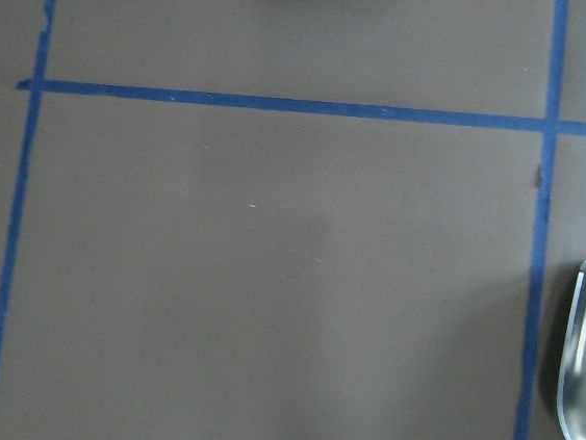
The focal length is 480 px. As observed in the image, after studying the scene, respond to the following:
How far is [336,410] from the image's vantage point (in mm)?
359

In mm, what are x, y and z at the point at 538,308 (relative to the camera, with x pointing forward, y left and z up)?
(355, -179, -64)

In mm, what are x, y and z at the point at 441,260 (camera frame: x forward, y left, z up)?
(360, -110, -30)

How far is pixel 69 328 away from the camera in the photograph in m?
0.372

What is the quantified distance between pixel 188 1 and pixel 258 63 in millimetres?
77

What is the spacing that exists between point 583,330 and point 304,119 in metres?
0.250

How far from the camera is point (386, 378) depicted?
35.9cm

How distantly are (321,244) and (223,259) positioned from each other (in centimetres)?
7.6

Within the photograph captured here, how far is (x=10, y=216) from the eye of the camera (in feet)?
1.241

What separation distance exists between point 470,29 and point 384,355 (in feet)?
0.835

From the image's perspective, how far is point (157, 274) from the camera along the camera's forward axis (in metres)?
0.370

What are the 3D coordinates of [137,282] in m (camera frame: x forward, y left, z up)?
(0.371, 0.120, -0.048)

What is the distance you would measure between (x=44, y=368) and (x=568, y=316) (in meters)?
0.396

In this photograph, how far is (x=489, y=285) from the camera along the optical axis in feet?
1.174

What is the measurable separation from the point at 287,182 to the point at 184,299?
12.0cm

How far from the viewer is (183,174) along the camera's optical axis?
1.225ft

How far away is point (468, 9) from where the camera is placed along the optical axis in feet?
1.209

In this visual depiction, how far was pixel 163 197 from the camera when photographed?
0.373 metres
